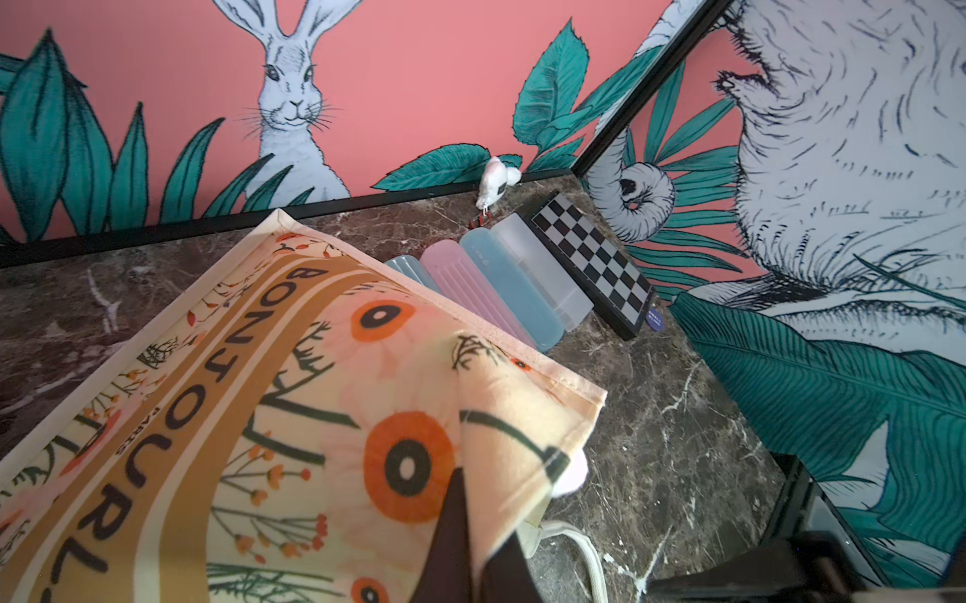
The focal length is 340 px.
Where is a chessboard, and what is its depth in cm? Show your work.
Pixel: (601, 269)
Edge pixels: (548, 202), (643, 322)
Apparent span = √((643 − 548)² + (322 − 202)²) = 153 px
Real span ≈ 27.9 cm
Depth = focal length × real span / apparent span = 340 × 27.9 / 153 = 62.0 cm
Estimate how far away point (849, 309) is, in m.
0.56
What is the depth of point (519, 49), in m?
0.48
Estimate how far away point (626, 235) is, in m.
0.83
